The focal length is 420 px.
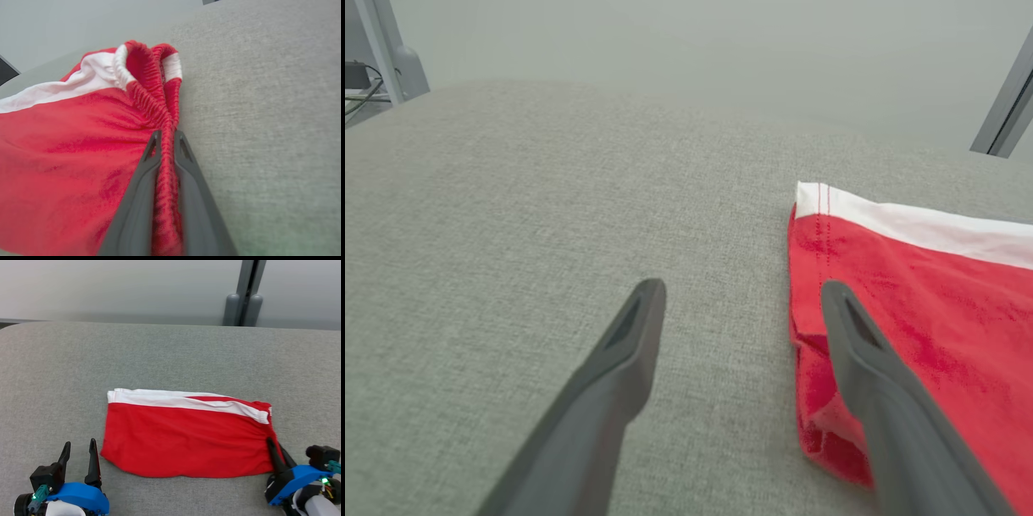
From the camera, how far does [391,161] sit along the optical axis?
273 millimetres

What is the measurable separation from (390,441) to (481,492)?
36mm

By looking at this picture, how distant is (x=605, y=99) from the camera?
365mm

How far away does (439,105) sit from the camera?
1.148 feet

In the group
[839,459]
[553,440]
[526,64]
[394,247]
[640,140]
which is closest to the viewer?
[553,440]

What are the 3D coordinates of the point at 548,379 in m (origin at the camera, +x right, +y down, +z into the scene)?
(-0.049, 0.043, 0.154)

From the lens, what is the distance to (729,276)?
0.192m

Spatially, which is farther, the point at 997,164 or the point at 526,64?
the point at 526,64

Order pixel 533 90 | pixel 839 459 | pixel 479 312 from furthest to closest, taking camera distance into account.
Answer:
pixel 533 90 > pixel 479 312 > pixel 839 459

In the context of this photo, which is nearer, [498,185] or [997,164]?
[498,185]

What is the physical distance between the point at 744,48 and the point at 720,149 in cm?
40.1

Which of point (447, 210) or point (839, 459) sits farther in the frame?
point (447, 210)

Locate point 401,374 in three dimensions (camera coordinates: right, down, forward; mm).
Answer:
(-99, 40, 157)

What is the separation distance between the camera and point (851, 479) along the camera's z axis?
0.123 m

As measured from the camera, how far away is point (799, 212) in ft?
0.705

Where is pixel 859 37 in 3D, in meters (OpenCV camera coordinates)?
(0.237, -0.310, 0.553)

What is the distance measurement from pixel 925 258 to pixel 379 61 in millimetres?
1045

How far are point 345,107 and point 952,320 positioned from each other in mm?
1369

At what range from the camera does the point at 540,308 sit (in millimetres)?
178

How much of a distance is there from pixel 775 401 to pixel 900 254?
0.107m

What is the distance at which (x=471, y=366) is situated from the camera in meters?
0.159

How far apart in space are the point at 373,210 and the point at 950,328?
0.930 ft

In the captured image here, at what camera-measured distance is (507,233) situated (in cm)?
21.5
